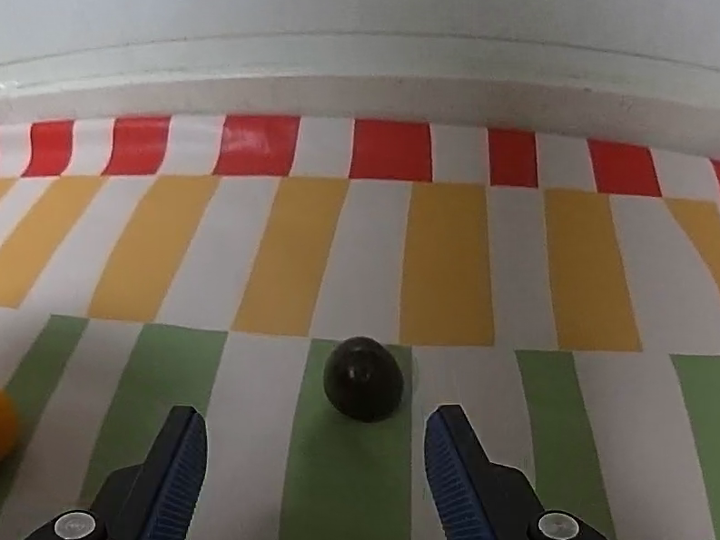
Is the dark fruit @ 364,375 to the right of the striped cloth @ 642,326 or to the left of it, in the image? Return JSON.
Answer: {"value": "left"}
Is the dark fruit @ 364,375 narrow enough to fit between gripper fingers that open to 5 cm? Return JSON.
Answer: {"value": true}
